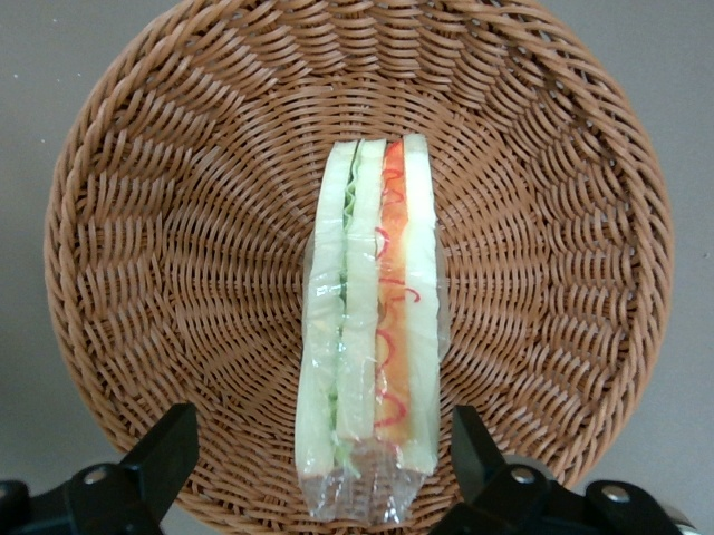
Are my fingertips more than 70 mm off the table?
Yep

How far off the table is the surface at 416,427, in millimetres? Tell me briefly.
Its height is 125 mm.

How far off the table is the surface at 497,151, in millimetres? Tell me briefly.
Its height is 16 mm.

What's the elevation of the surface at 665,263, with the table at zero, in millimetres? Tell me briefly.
It's 61 mm up.

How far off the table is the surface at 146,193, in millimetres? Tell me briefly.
It's 26 mm up.

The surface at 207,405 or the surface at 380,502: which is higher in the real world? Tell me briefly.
It's the surface at 380,502.

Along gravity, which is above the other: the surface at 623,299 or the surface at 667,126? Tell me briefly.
It's the surface at 623,299.

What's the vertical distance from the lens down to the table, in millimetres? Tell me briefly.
It's 252 mm up.

